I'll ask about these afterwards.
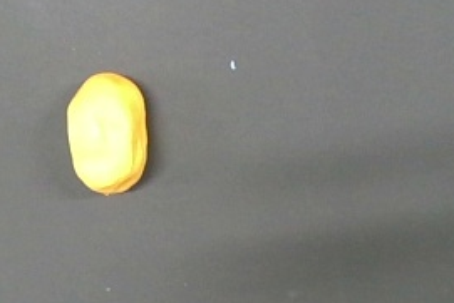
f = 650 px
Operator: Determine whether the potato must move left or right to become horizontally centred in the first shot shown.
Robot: right
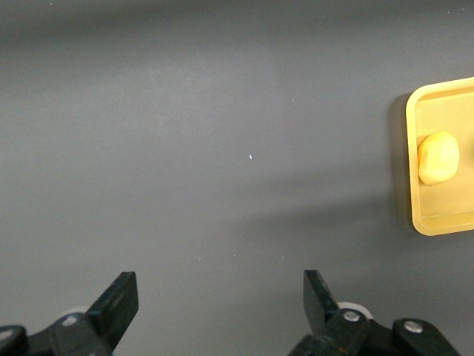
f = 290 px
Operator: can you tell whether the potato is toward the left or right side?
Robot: right
